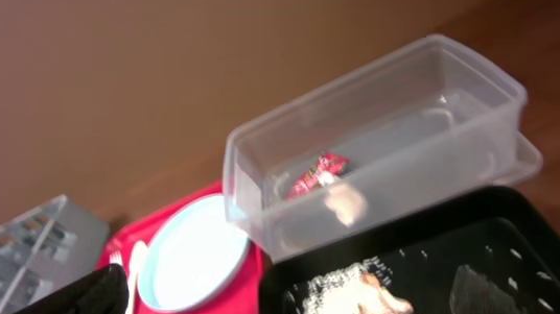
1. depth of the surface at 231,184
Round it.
16 inches
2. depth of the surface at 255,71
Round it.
25 inches
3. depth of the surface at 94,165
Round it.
28 inches
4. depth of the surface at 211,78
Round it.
25 inches
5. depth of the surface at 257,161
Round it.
20 inches
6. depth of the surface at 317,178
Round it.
18 inches
